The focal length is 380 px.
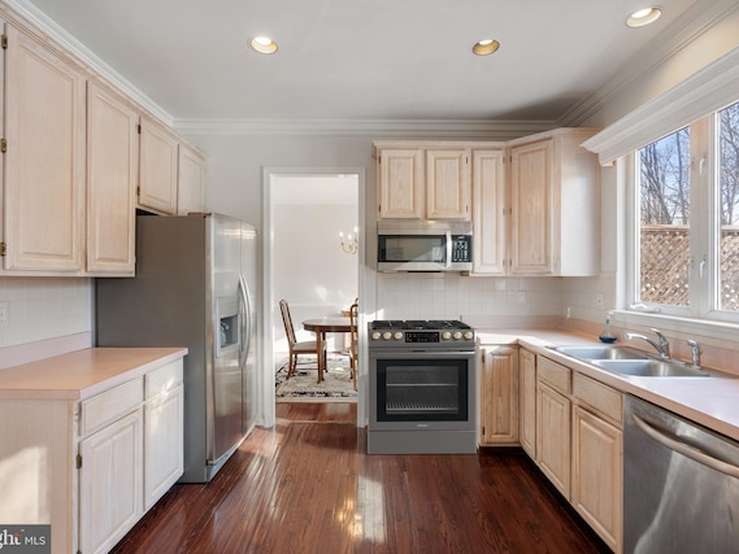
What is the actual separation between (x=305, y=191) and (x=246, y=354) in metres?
3.65

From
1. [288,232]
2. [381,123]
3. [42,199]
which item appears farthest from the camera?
[288,232]

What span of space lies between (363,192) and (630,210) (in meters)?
2.04

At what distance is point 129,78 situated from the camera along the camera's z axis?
271cm

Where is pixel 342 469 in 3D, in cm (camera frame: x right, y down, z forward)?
(-19, 133, 265)

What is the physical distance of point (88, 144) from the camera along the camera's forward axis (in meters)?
1.99

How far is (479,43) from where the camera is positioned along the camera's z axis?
2209 millimetres

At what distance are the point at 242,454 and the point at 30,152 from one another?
2.27m

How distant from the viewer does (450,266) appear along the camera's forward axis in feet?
10.1

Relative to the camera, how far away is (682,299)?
6.99ft

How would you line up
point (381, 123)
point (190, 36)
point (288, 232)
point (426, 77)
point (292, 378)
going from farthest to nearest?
1. point (288, 232)
2. point (292, 378)
3. point (381, 123)
4. point (426, 77)
5. point (190, 36)

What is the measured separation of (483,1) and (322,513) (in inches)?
111

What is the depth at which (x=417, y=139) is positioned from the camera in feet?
11.1

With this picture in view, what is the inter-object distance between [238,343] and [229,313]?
0.89 feet

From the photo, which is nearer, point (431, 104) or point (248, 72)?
point (248, 72)

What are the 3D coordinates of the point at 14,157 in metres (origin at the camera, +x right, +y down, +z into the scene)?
(-1.45, -0.49, 1.59)

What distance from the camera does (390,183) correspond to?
10.2 ft

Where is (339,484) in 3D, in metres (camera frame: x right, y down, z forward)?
(-0.19, 1.33, 2.45)

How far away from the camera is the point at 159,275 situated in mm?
2438

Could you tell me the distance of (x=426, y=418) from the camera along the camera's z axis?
2.84 metres

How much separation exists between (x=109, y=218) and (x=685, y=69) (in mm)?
3252

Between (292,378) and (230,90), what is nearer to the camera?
(230,90)
